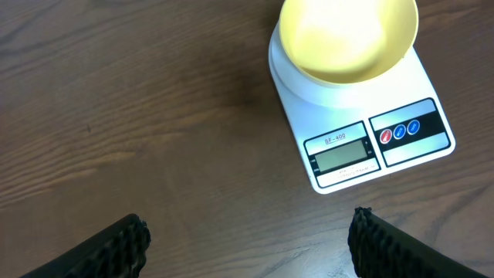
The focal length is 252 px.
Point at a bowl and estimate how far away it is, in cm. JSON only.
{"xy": [347, 35], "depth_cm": 26.4}
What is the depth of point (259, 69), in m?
0.317
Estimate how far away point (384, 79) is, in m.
0.263
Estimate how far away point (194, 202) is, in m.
0.307
